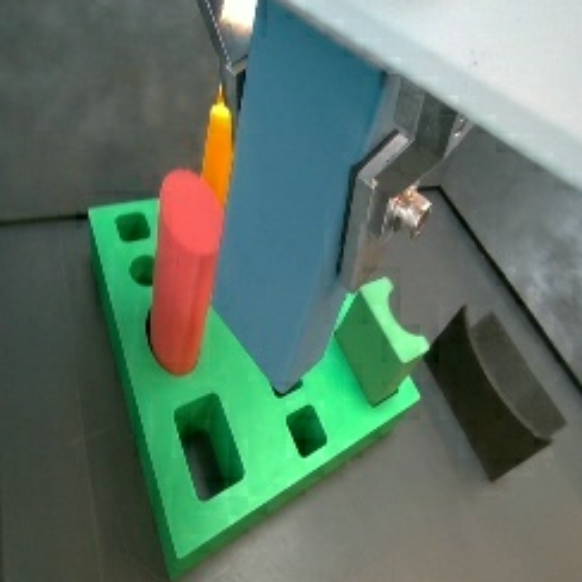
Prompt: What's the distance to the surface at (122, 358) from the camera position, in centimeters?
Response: 27.6 centimeters.

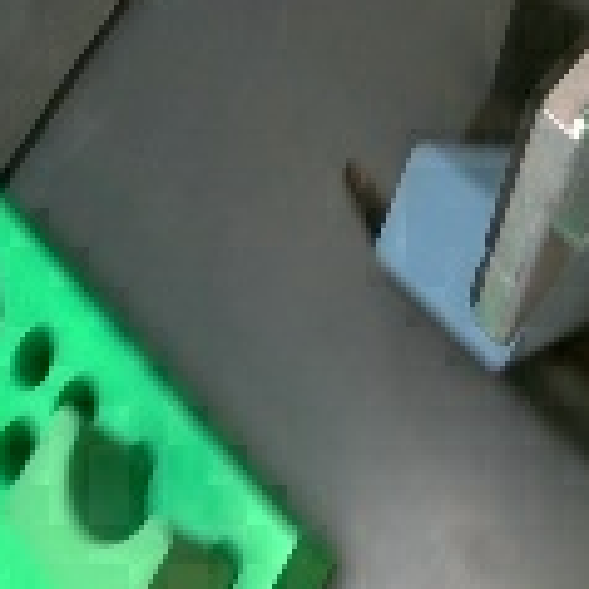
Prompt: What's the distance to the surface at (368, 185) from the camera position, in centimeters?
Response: 28.6 centimeters.

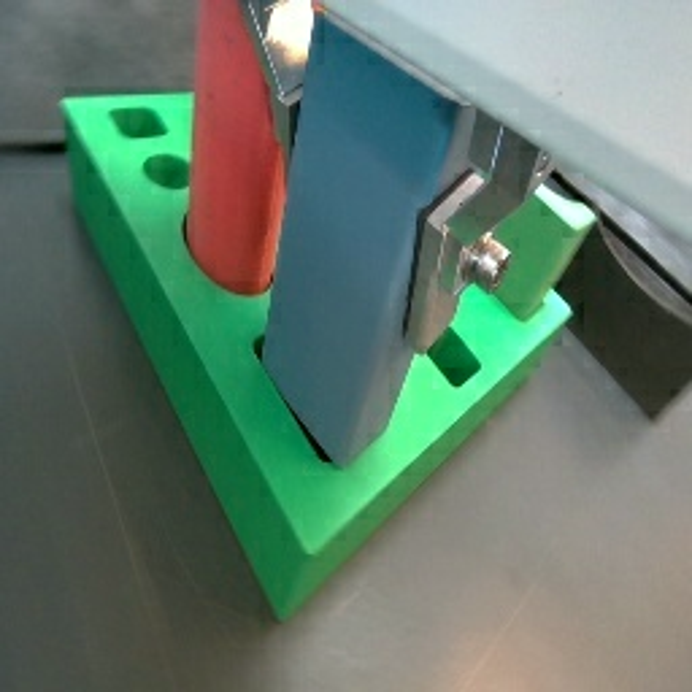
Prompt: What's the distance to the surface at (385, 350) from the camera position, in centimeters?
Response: 13.1 centimeters.

